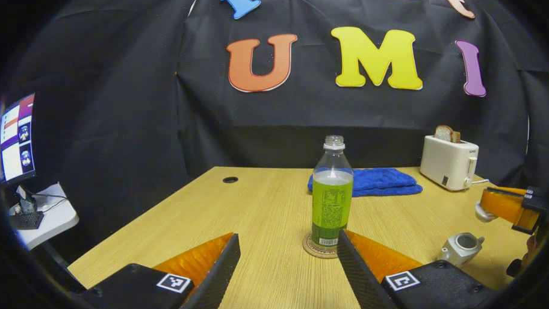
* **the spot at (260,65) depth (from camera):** 26.7 in.
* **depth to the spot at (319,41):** 23.7 in.
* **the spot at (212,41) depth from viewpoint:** 27.6 in.
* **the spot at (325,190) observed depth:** 9.6 in.
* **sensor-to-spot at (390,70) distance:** 21.5 in.
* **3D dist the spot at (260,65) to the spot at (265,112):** 8.5 in.
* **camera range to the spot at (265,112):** 27.6 in.
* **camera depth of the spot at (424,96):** 20.7 in.
